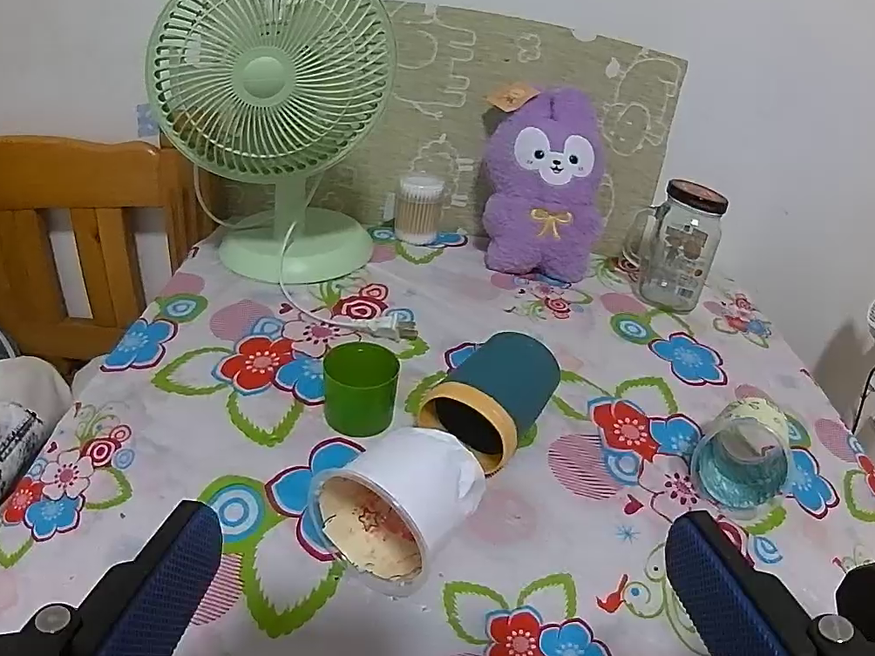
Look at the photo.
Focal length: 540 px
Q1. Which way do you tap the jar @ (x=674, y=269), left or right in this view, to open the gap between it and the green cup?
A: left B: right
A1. B

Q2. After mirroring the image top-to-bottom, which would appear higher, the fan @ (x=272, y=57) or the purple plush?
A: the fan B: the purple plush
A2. B

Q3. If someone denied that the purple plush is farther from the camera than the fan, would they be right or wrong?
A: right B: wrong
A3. B

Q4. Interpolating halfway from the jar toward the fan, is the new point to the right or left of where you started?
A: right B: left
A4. B

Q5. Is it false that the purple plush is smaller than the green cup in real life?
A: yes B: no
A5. A

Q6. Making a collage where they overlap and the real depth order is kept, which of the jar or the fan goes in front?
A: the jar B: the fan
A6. B

